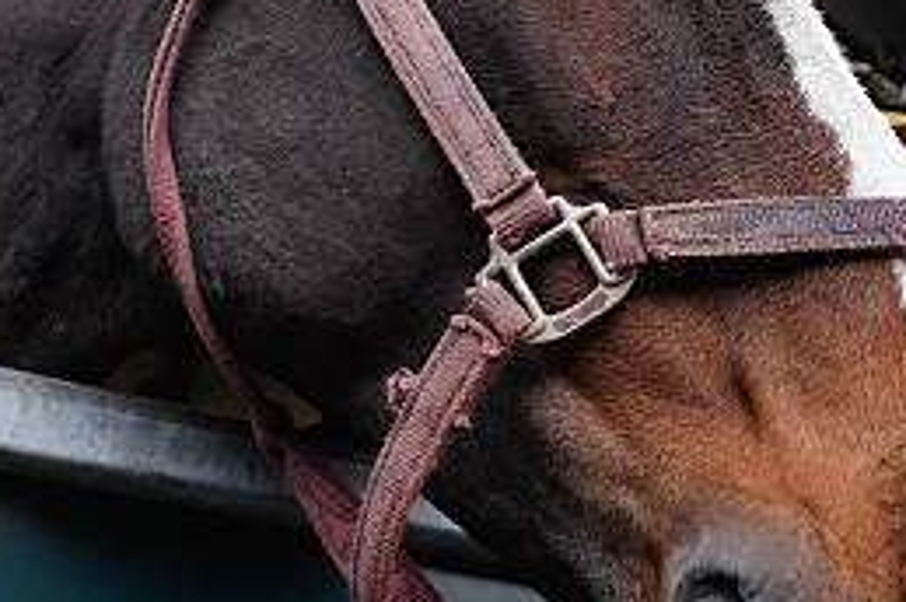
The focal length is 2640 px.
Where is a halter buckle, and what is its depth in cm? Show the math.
Position in the image: (589, 257)
Edge pixels: (519, 302), (606, 211)
Apparent span = √((606 - 519)² + (302 - 211)²) = 126 px
Physical span ≈ 5.4 cm
Distance = focal length × physical span / apparent span = 2640 × 5.4 / 126 = 113.1 cm
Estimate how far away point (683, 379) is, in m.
1.127
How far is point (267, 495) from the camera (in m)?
1.252
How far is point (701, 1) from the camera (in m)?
1.224
